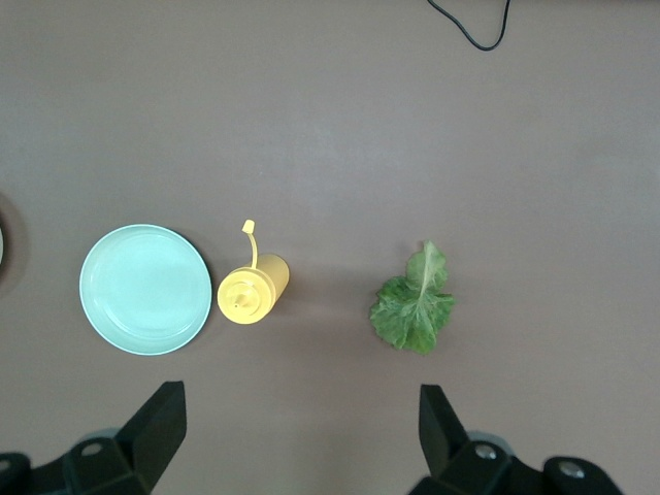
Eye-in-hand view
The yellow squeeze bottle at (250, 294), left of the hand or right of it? Going by the photo, left.
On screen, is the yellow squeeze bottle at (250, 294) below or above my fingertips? In the picture, the yellow squeeze bottle at (250, 294) is above the fingertips.
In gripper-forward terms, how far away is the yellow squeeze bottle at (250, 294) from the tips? 0.277 m from the fingertips.
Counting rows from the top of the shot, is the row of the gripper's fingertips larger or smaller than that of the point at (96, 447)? The row number is smaller for the gripper's fingertips.
